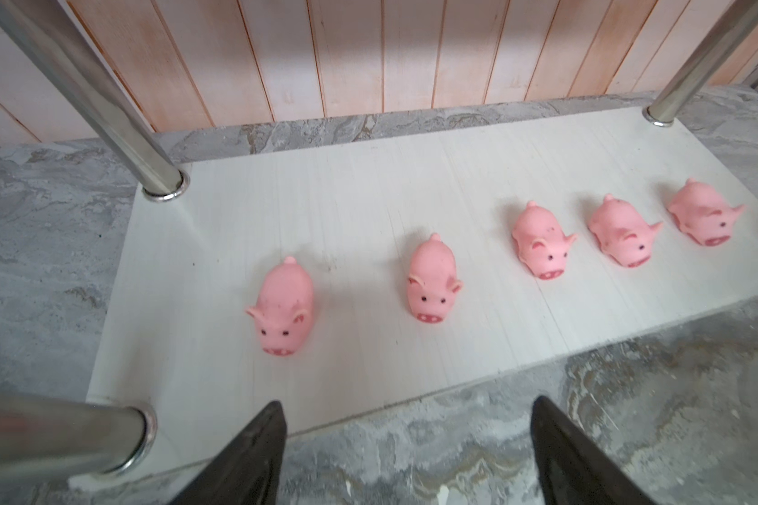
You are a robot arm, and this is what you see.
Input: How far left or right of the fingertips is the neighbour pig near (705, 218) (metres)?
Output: right 0.22
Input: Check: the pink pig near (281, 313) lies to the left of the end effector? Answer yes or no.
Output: yes
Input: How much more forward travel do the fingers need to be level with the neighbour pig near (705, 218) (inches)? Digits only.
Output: 6
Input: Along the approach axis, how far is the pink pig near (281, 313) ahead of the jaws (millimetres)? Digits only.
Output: 65
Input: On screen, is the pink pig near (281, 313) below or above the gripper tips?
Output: above
